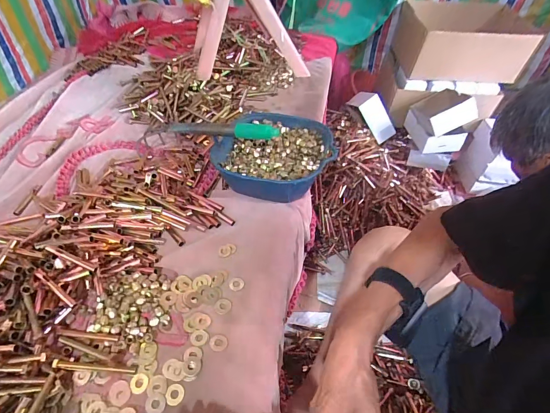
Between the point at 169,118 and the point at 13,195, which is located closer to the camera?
the point at 13,195

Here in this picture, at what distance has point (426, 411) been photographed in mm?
672

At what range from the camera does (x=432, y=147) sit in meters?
1.175

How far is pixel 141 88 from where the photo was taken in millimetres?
989

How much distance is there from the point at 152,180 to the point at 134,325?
284 millimetres

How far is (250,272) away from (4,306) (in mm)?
354

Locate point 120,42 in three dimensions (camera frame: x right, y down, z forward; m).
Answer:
(-0.585, -0.612, 1.221)

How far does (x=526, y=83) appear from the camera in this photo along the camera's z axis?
4.767ft

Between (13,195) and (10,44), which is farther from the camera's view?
(10,44)

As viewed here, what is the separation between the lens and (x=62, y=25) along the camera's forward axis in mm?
1113

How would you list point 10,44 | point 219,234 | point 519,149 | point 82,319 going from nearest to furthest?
point 82,319
point 219,234
point 519,149
point 10,44

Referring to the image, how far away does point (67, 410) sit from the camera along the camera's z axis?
37.0cm

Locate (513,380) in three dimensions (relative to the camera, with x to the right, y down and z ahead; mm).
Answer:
(317, 234, 442)

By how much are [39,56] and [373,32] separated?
121.3 cm

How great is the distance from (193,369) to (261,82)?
0.856 meters

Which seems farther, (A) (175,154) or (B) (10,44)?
(B) (10,44)

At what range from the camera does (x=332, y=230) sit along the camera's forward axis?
3.632 feet

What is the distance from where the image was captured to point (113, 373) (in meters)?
0.401

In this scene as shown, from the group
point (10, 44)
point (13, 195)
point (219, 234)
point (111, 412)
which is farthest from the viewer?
point (10, 44)

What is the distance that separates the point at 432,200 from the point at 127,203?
1.136 metres

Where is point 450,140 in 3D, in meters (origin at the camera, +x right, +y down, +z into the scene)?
(0.587, -0.220, 1.158)

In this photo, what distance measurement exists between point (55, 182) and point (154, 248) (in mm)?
308

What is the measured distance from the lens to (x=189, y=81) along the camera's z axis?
891 millimetres
